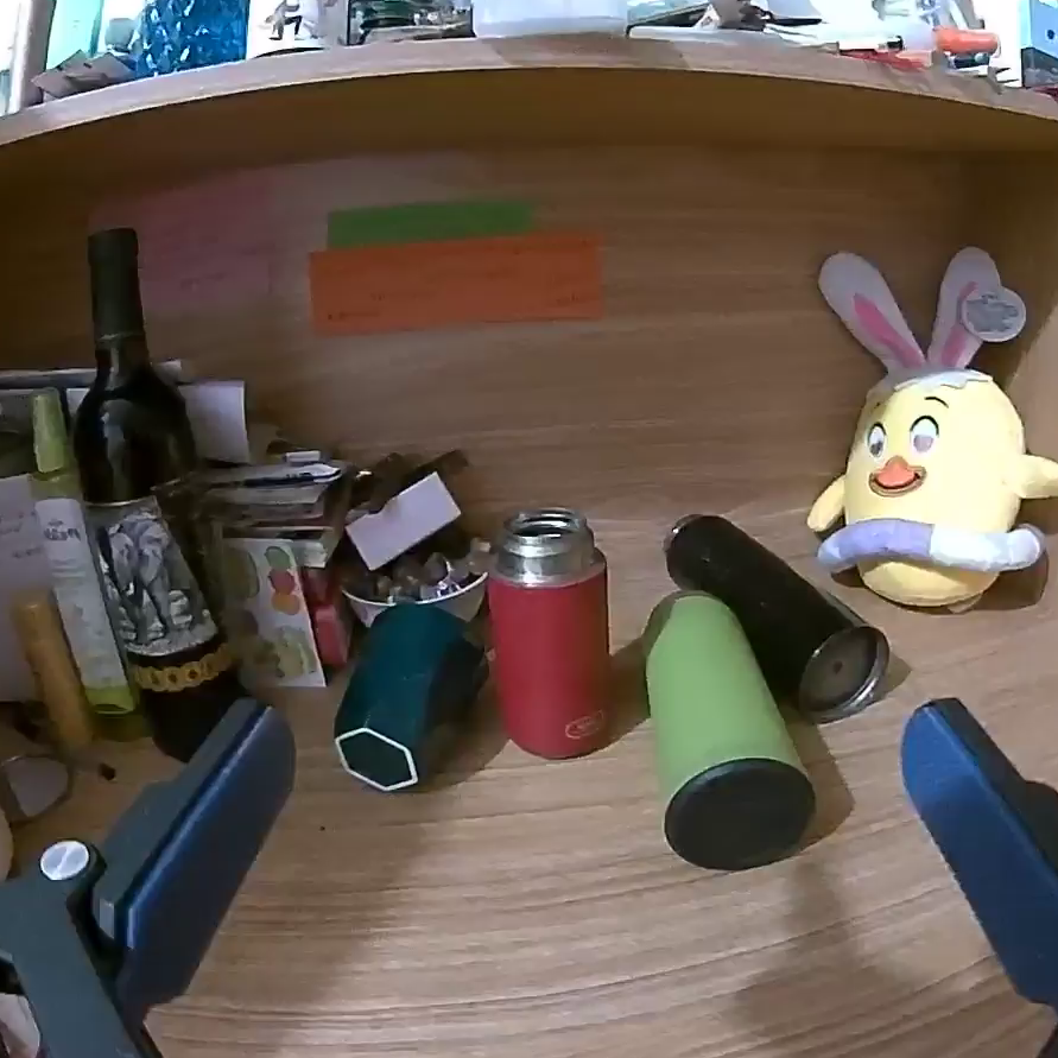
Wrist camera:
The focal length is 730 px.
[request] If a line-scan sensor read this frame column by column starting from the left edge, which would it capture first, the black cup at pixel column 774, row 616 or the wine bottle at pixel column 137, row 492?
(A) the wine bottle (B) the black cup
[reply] A
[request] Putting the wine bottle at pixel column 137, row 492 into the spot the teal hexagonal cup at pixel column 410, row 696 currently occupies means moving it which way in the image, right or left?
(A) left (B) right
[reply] B
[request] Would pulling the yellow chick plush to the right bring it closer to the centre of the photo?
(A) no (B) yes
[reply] A
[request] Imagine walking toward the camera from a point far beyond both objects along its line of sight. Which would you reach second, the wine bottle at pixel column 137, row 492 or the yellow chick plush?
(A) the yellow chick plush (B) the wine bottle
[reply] B
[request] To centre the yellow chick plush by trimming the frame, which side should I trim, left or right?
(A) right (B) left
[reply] B
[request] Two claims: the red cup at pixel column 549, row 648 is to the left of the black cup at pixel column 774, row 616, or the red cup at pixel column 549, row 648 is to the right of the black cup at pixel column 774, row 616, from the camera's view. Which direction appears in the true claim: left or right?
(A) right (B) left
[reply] B
